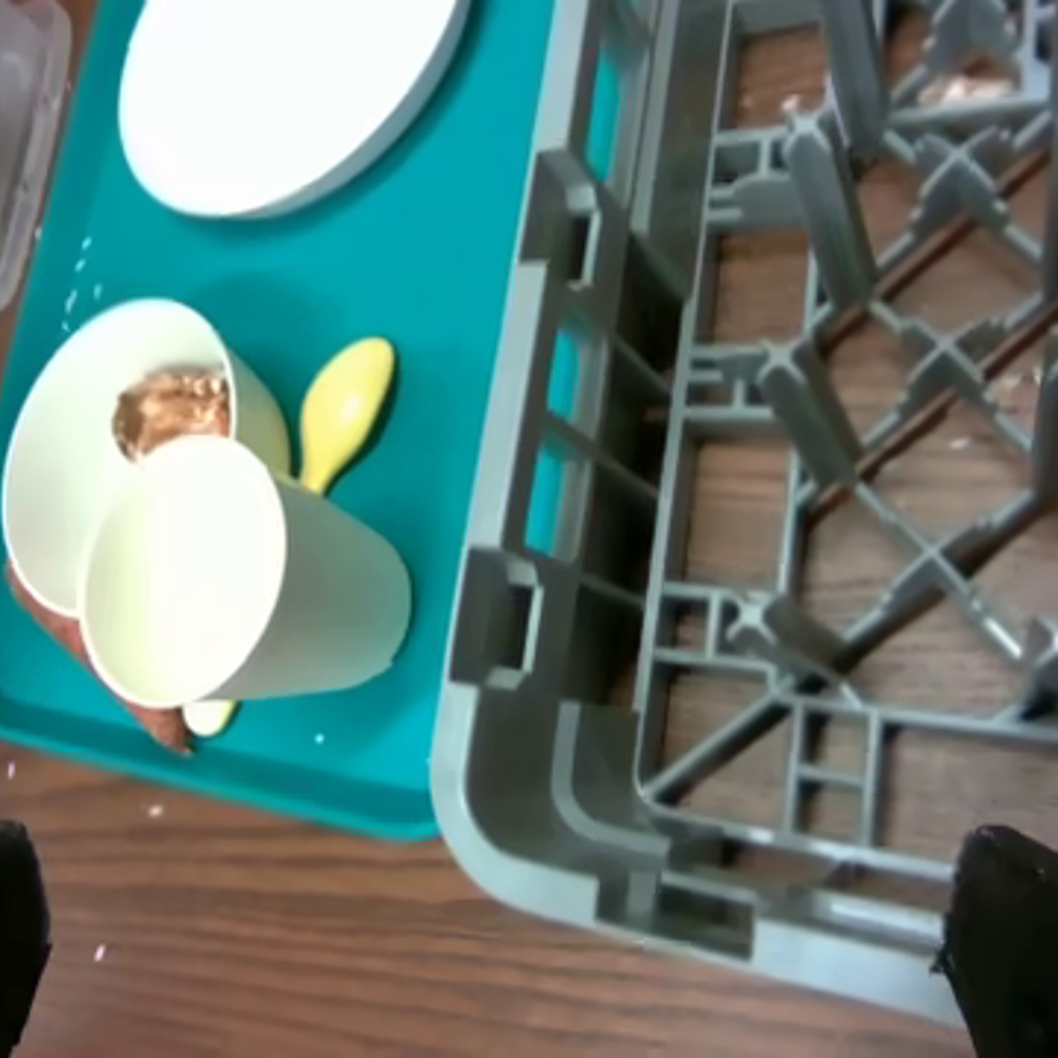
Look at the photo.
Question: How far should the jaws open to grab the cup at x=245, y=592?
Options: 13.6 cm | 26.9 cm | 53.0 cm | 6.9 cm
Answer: 6.9 cm

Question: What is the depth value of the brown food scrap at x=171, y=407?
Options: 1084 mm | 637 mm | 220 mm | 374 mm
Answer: 374 mm

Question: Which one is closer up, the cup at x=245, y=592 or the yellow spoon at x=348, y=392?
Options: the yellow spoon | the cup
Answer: the cup

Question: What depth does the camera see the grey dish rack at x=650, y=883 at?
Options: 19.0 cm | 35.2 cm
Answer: 19.0 cm

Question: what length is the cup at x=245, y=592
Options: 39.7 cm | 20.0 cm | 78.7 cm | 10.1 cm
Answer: 10.1 cm

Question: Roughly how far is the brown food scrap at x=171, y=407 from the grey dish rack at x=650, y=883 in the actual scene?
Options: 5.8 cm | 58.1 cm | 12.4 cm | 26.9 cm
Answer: 26.9 cm

